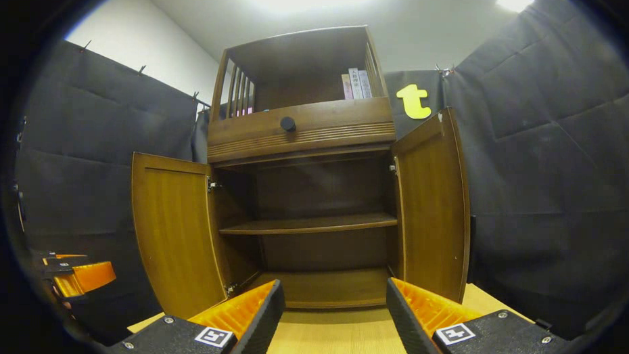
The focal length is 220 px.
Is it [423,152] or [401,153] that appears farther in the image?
[401,153]

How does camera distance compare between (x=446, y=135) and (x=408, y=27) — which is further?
(x=408, y=27)

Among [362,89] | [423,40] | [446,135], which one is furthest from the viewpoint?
[423,40]

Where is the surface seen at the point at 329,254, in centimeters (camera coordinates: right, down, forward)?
(6.0, 37.5, 86.4)

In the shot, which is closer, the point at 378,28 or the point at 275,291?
the point at 275,291

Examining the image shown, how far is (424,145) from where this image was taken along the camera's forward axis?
372mm

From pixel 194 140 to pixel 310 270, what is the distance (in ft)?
4.174

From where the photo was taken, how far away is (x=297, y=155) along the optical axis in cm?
56.9

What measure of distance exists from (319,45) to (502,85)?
2.721 feet

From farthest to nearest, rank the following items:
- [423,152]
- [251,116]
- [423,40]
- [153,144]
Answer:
[423,40]
[153,144]
[251,116]
[423,152]

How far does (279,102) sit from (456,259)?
3.179 ft

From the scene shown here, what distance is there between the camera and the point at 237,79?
83.8cm

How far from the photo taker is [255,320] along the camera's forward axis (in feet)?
0.290

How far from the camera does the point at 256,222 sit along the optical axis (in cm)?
74.6

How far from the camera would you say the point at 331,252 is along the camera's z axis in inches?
34.01

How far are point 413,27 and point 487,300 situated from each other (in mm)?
2109

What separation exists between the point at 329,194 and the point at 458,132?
636mm

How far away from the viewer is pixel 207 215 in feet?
1.840

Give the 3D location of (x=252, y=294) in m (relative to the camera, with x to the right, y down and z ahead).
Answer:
(-0.044, 0.089, 0.122)

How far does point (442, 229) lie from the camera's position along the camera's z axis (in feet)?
1.045

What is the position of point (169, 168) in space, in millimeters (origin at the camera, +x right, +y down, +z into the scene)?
(-353, -25, 440)

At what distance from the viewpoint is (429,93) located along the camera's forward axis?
1.178 metres

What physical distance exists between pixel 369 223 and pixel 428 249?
7.10 inches
